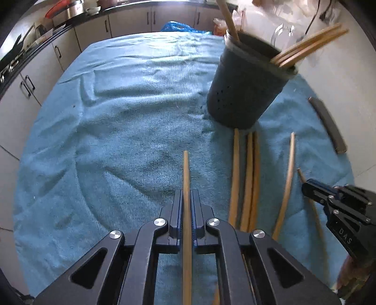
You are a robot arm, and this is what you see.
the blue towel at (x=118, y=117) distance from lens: 16 cm.
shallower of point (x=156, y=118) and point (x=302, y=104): Point (x=156, y=118).
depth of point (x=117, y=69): 21 cm.
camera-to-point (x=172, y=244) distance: 6 cm.
